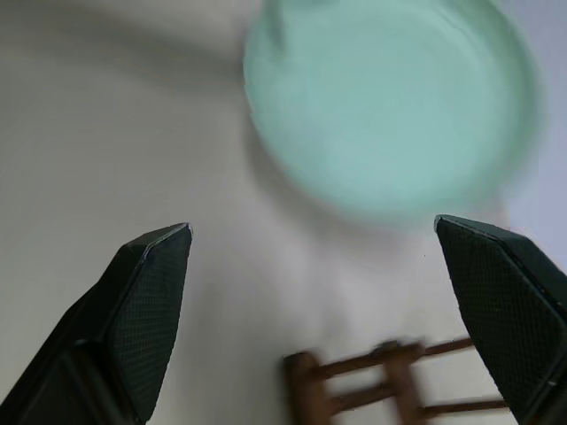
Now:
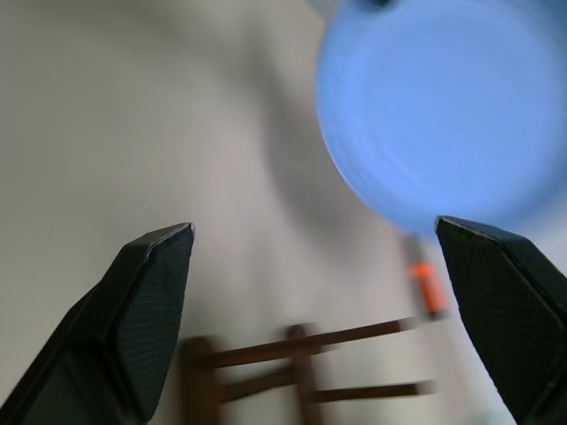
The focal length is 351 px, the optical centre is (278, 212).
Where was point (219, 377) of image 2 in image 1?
[327, 390]
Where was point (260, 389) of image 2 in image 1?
[363, 401]
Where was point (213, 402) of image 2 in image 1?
[323, 411]
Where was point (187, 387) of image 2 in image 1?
[298, 397]
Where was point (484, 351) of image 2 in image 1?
on the gripper
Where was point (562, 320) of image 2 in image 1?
on the gripper
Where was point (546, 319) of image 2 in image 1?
on the gripper
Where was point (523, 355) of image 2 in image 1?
on the gripper
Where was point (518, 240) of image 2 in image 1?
on the gripper
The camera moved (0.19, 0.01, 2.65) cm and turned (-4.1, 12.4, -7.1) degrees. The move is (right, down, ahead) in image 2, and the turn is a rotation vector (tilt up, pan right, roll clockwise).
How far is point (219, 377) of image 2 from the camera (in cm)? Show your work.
Match in image 1: (327, 390)
Lens distortion: small
Corrected for the turn = (327, 390) rotated by (4.1, -12.4, 7.1) degrees = (230, 359)
Shift in y = 359 - 377 = -18 px
Pixels from centre = 359 - 212 = 147 px
Depth = (focal length * move down - pixels from centre * move ahead) / shift = (351 * 0.01 - 147 * 2.65) / (-18) = (3.51 - 389.55) / (-18) = -386.04 / (-18) = 21.4 cm
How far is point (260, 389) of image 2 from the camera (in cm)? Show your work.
Match in image 1: (363, 401)
Lens distortion: small
Corrected for the turn = (363, 401) rotated by (4.1, -12.4, 7.1) degrees = (263, 370)
Shift in y = 370 - 389 = -19 px
Pixels from centre = 370 - 212 = 158 px
Depth = (focal length * move down - pixels from centre * move ahead) / shift = (351 * 0.01 - 158 * 2.65) / (-19) = (3.51 - 418.7) / (-19) = -415.19 / (-19) = 21.9 cm
